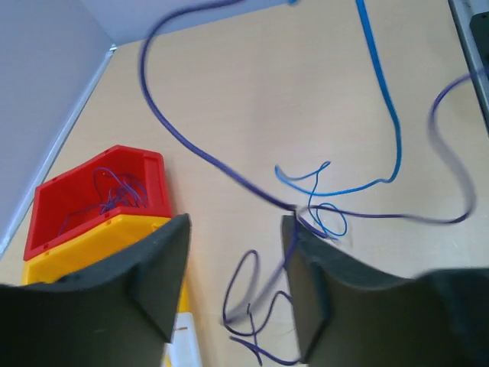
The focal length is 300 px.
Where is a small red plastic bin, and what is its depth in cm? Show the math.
Location: (70, 194)
Edge pixels: (32, 214), (163, 175)
Size in the image = √((163 - 32)² + (214 - 175)²) = 137 px
True size ≈ 18.5 cm
Distance = focal length × true size / size in the image = 300 × 18.5 / 137 = 40.5 cm
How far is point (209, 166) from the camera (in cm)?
44.6
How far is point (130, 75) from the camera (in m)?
0.66
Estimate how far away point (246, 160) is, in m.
0.43
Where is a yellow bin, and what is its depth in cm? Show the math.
Location: (121, 231)
Edge pixels: (22, 281), (151, 216)
Size in the image = √((151 - 22)² + (281 - 216)²) = 144 px
True size ≈ 16.6 cm
Distance = focal length × true size / size in the image = 300 × 16.6 / 144 = 34.6 cm
